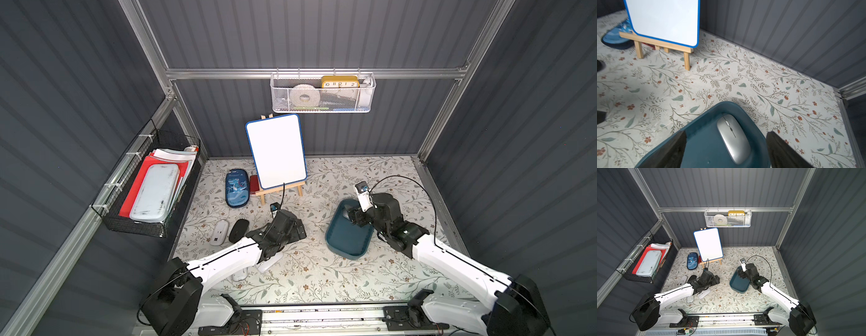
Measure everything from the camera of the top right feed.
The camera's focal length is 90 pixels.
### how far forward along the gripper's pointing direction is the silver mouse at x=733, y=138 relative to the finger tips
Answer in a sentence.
The fingertips would draw even with the silver mouse at x=733, y=138 after a forward move of 9.1 cm.

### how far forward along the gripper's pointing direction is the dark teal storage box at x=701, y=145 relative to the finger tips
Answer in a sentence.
The fingertips would draw even with the dark teal storage box at x=701, y=145 after a forward move of 8.3 cm.

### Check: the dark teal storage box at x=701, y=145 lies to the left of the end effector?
yep

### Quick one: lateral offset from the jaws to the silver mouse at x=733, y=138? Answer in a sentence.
Taken left-right from the claw, the silver mouse at x=733, y=138 is located 1.5 cm right.

